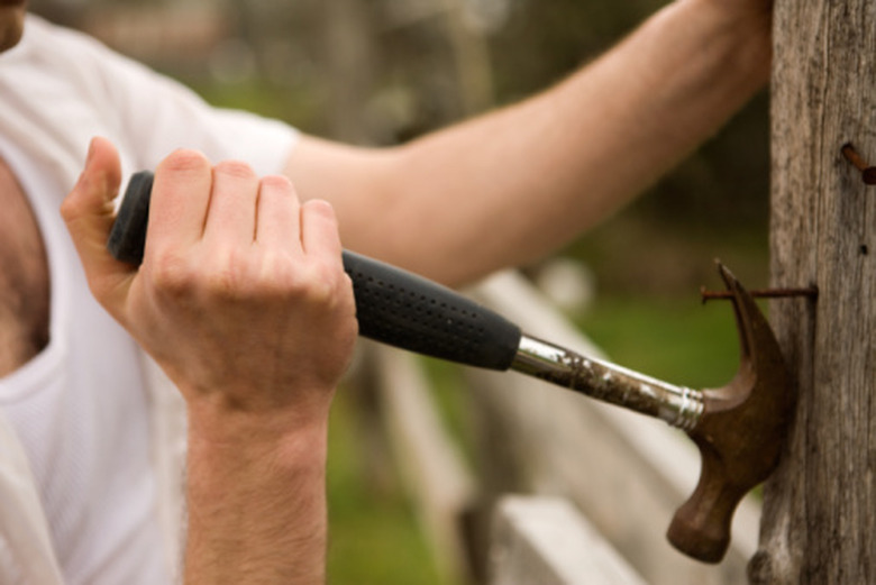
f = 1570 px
Can you tell how far the chrome hammer shaft near column 610, row 382 is from the camera? Round it.
=> 0.70 meters
Can you tell how far the black rubber grip near column 376, row 299 is from the camera? Round it.
=> 0.70 meters
Please tell me the depth of the rusty nail near column 762, row 293 as seen from the camera. Round it.
=> 0.69 meters
